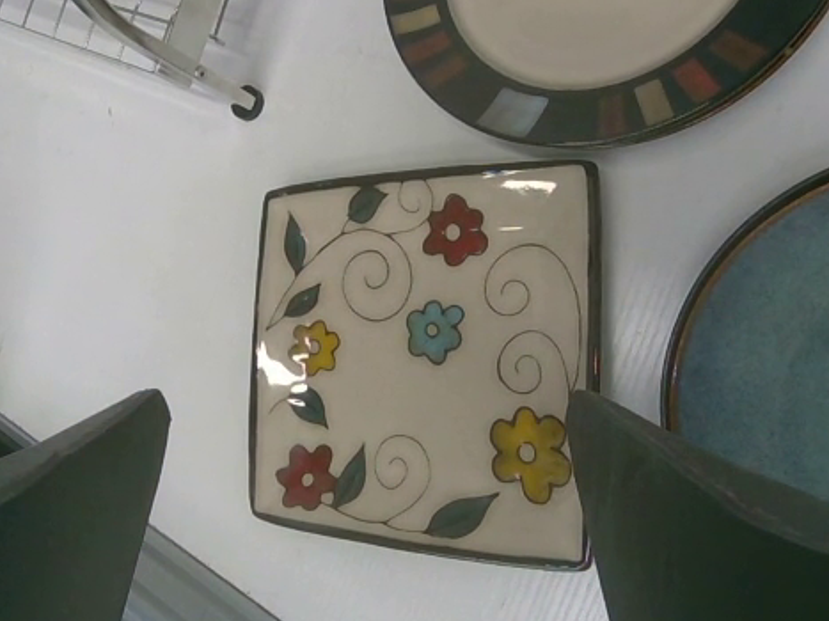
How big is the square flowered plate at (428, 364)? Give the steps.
Physical size ≈ 21.5 cm
Opposite edges: (416, 548), (434, 169)
Size in pixels = √((434 − 416)² + (548 − 169)²) = 379 px
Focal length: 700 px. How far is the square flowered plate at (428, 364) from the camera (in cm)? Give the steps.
Distance = focal length × physical size ÷ size in pixels = 700 × 21.5 ÷ 379 = 39.7 cm
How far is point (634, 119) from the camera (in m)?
0.319
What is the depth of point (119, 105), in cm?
54.6
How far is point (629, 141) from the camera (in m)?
0.326
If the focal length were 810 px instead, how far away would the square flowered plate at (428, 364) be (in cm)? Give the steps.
Distance = focal length × physical size ÷ size in pixels = 810 × 21.5 ÷ 379 = 45.9 cm
